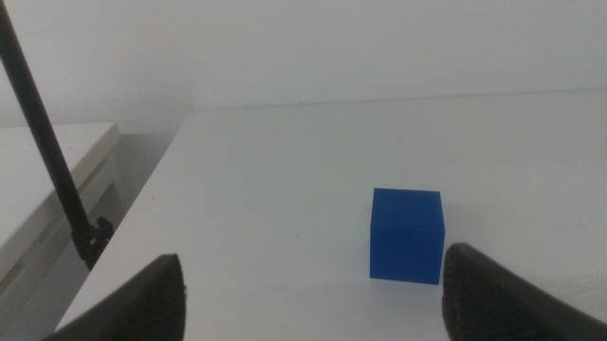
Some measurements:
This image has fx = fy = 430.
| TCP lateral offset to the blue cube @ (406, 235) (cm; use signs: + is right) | 6.9 |
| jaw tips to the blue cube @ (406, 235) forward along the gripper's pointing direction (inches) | 6.5 |
